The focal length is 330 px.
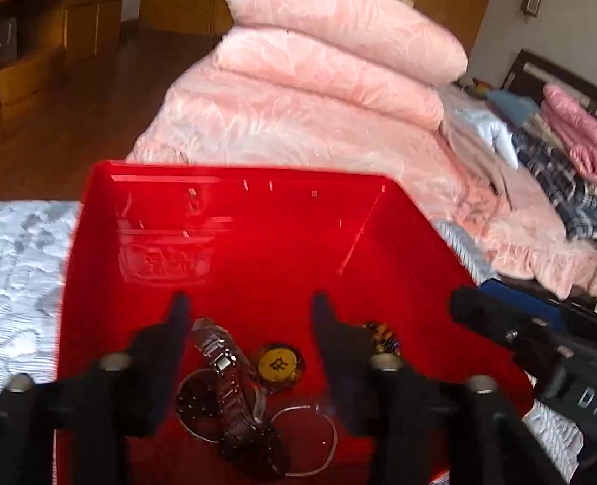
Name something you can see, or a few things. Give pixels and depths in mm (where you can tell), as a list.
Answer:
- red box [228,211]: 257 mm
- metal watch [233,379]

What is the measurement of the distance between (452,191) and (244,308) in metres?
0.634

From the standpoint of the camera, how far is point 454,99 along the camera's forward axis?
55.89 inches

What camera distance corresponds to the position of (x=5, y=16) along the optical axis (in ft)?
2.762

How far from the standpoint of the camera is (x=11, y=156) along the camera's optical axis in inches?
35.03

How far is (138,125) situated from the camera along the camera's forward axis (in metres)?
1.305

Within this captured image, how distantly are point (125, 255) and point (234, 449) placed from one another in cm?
15.8

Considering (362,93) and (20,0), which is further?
(20,0)

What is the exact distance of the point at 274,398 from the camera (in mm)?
183

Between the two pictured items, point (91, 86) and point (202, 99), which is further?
point (91, 86)

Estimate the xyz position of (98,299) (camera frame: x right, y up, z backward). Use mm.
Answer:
(-117, -36, -171)

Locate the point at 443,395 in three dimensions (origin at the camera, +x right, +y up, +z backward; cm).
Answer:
(3.6, -3.7, -6.9)

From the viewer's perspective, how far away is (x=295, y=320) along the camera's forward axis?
0.763ft

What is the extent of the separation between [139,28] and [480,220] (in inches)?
151.86

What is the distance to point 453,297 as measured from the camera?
5.66 inches

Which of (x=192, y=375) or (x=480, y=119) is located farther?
(x=480, y=119)

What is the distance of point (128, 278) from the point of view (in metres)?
0.212

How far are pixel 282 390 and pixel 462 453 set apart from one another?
0.144 metres
